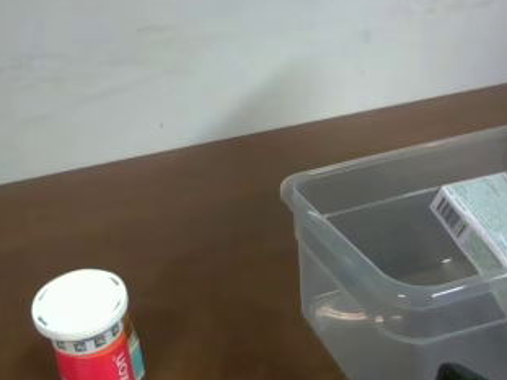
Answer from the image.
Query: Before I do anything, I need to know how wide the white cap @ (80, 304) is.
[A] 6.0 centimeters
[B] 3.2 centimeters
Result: B
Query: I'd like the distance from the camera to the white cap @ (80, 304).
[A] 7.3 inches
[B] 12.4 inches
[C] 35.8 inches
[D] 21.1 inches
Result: A
